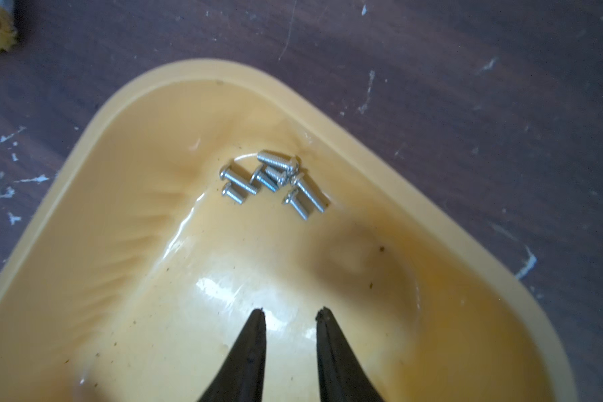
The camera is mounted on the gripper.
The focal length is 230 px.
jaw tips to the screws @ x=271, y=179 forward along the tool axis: 5.5 cm
